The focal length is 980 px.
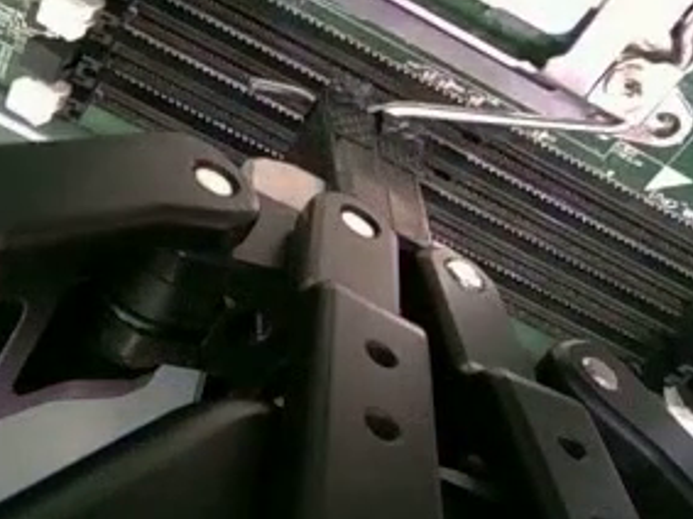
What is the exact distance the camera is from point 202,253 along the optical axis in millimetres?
108

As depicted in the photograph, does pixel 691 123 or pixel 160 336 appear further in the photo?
pixel 691 123

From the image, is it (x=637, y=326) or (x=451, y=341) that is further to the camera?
(x=637, y=326)

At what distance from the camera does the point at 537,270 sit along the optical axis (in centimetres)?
20.8

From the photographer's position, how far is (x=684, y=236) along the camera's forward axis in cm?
19.6

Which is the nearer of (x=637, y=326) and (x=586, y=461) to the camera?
(x=586, y=461)

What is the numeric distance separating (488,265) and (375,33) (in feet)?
0.187

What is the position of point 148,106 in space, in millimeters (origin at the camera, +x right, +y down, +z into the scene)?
(-40, -31, 192)

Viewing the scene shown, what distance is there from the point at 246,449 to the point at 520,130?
0.122 meters

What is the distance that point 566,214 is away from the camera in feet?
0.652

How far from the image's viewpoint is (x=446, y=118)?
0.187 m

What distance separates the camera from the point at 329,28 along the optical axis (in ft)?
0.595

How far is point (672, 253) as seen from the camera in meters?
0.200

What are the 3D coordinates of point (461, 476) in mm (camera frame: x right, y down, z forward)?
(11, 21, 97)

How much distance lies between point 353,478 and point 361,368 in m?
0.016

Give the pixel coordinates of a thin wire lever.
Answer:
[517,121]

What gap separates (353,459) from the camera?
0.078 m

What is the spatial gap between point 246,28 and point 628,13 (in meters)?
0.067
